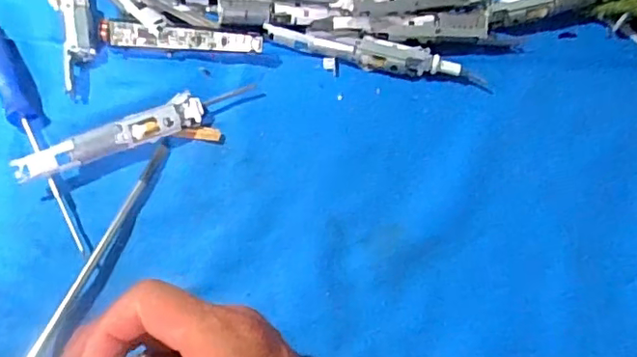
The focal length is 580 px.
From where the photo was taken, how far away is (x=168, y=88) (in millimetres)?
375

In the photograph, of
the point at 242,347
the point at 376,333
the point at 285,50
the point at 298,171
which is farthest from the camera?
the point at 285,50

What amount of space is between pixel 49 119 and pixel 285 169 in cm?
15.4

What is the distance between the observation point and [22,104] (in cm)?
35.3

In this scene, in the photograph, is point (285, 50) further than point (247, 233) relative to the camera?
Yes

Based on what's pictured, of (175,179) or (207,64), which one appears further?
(207,64)

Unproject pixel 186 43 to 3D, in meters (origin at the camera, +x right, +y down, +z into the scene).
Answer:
(-0.087, -0.089, 0.376)

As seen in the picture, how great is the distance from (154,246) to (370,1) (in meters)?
0.20

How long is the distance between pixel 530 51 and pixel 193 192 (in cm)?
25.2

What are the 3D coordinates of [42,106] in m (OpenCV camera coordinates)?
(-0.177, -0.046, 0.361)

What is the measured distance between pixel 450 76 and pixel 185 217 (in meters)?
0.20

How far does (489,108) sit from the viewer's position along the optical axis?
383 millimetres

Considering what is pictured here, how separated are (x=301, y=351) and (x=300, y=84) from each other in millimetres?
174

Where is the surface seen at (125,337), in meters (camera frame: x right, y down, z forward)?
(-0.082, 0.068, 0.243)

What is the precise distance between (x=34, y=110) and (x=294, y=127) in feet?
0.54

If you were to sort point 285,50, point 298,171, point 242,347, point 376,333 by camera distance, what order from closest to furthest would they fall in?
1. point 242,347
2. point 376,333
3. point 298,171
4. point 285,50

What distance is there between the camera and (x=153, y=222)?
332 mm

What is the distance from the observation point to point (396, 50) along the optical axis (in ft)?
1.26

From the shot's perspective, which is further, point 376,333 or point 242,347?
point 376,333

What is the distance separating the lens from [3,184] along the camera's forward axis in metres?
0.34

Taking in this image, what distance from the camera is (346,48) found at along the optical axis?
0.39 meters

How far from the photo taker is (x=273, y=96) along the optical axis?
1.248 feet

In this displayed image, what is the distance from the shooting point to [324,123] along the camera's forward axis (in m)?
0.37
